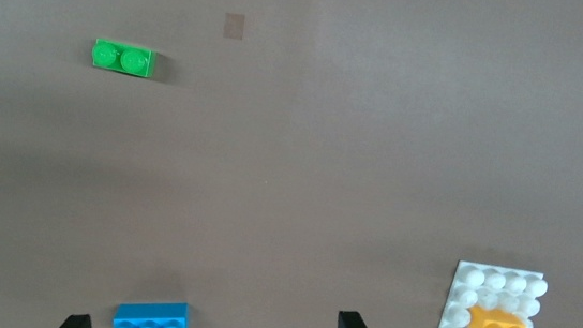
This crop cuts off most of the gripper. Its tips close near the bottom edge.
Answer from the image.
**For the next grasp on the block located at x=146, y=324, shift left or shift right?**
left

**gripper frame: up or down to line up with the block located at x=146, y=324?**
down

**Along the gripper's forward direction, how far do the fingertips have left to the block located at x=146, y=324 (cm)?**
36.5 cm

